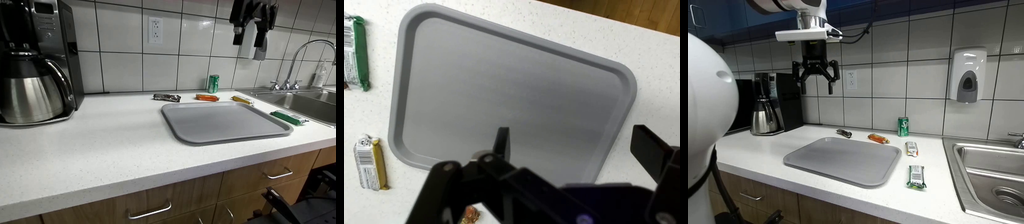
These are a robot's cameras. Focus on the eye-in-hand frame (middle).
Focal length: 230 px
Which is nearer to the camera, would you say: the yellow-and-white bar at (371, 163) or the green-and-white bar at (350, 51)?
The green-and-white bar
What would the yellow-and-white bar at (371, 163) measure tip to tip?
11.5 centimeters
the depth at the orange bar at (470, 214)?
49.1 centimeters
